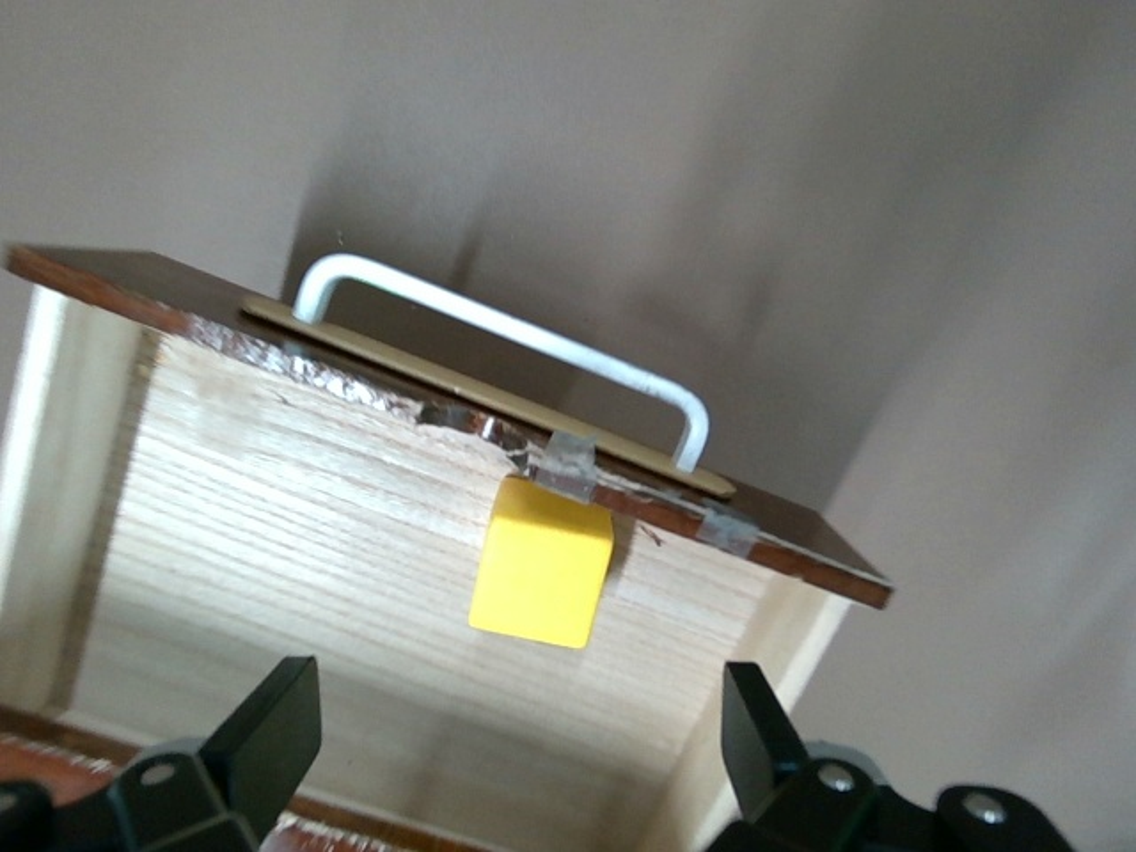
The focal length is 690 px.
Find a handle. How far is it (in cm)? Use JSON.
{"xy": [329, 270], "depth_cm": 25.5}
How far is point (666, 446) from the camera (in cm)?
42.3
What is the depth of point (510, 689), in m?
0.340
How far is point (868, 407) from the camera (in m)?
0.414
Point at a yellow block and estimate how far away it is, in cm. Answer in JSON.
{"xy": [545, 554], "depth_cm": 26.6}
